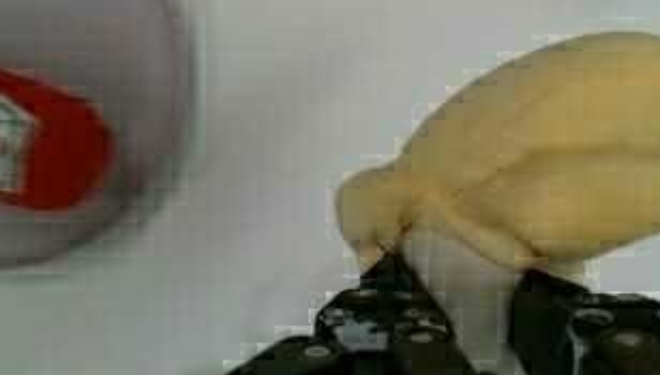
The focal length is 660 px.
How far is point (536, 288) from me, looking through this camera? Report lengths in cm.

Approx. 15.0cm

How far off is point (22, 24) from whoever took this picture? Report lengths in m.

Approx. 0.349m

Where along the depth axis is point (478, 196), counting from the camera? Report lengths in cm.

Approx. 16.0cm

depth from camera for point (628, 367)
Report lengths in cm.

Approx. 10.9cm

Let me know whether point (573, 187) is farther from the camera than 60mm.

Yes

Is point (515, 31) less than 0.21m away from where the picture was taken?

No

